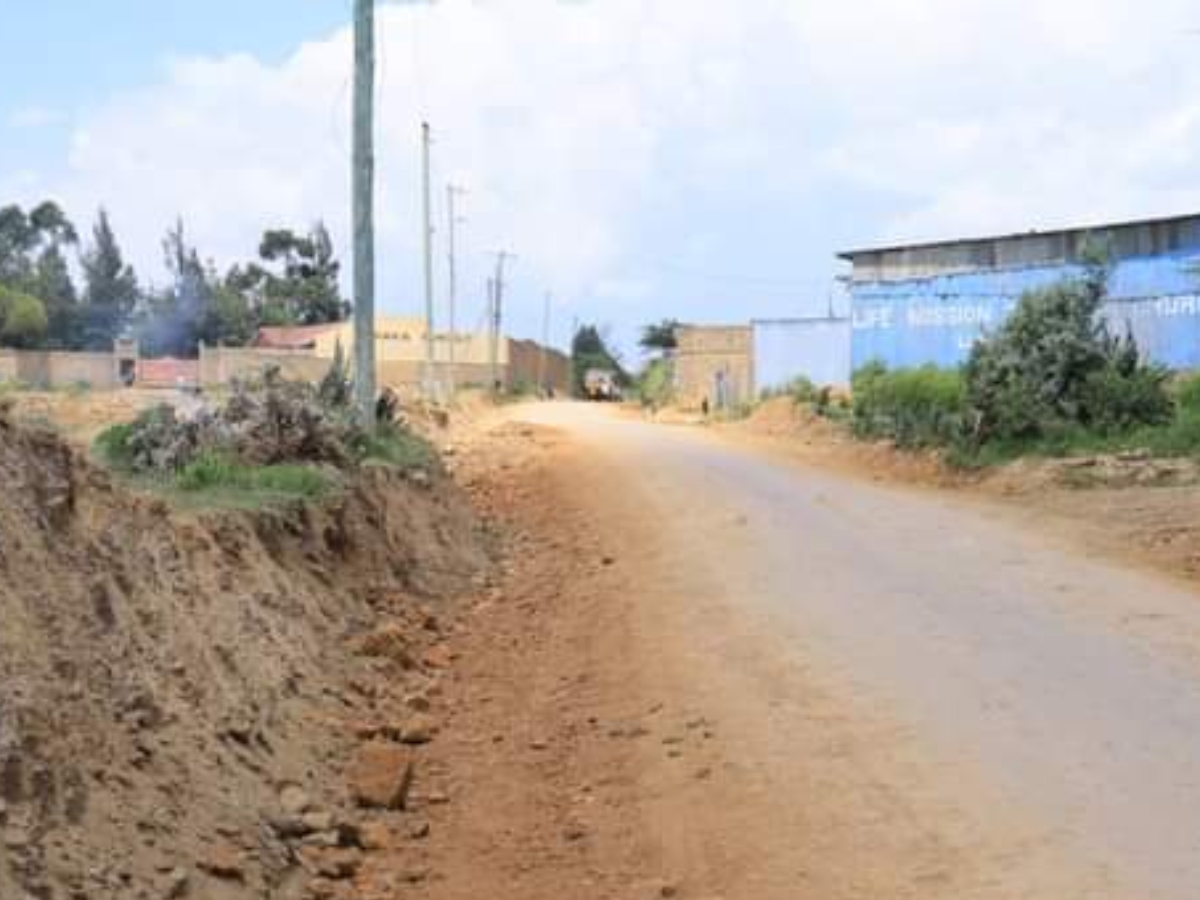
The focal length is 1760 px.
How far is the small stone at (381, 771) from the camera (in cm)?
785.9
